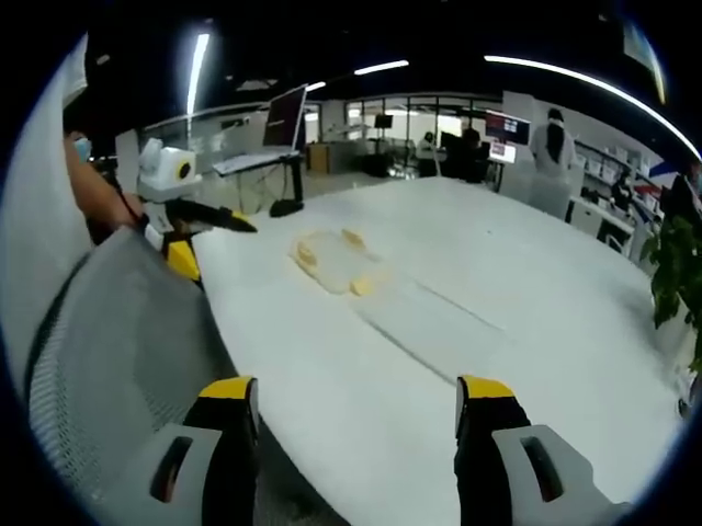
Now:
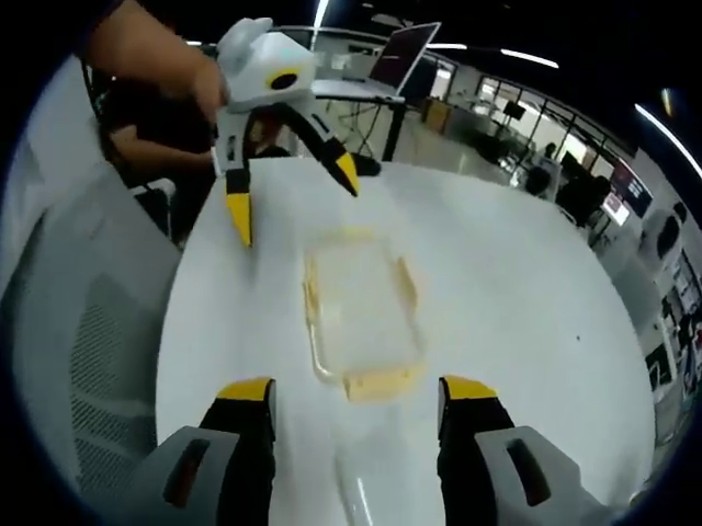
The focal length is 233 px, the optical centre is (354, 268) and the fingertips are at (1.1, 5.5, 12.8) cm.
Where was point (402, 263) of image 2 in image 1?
[349, 232]
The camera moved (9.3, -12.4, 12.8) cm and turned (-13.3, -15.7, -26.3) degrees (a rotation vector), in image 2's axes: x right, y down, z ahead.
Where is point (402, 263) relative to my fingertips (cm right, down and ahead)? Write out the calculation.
In image 1: (349, 232)
Lens distortion: small
Without the rotation = (349, 232) rotated by (13.3, 15.7, 26.3) degrees = (446, 190)
Disparity in y = 190 - 263 = -73 px
Pixels from centre = 190 - 268 = -78 px
Depth = (focal length * move down - pixels from centre * move ahead) / disparity = (233 * (-12.4) - (-78) * 12.8) / (-73) = (-2889.2 - (-998.4)) / (-73) = -1890.8 / (-73) = 25.9 cm
Right of the camera = (x - centre x) * depth / focal length = (402 - 354) * 25.9 / 233 = 5.3 cm
Down from the camera = (y - centre y) * depth / focal length = (263 - 268) * 25.9 / 233 = -0.6 cm
Offset = (right, down, depth) - fingertips = (5.3, -0.6, 25.9) - (1.1, 5.5, 12.8) = (4.2, -6.1, 13.1) cm
Between the fingers? no
